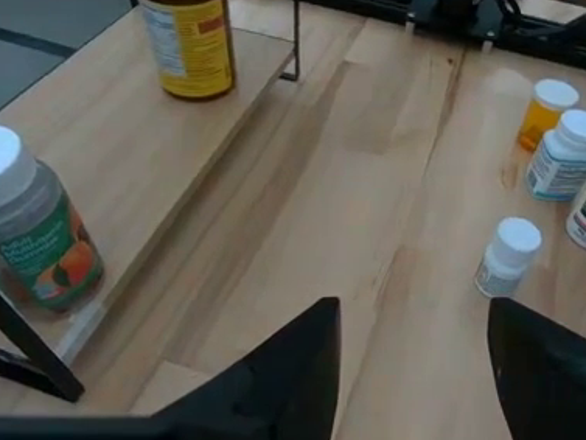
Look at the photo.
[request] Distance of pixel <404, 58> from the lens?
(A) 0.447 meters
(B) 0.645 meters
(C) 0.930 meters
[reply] (B) 0.645 meters
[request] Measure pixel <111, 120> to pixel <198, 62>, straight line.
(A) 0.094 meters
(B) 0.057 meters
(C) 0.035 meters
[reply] (A) 0.094 meters
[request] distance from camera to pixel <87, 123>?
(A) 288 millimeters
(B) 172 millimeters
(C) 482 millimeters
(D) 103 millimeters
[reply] (C) 482 millimeters
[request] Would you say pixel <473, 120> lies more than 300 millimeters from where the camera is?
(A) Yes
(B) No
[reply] (A) Yes
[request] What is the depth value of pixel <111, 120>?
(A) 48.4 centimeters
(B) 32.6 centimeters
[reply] (A) 48.4 centimeters
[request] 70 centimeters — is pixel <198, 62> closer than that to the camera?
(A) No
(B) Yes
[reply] (B) Yes
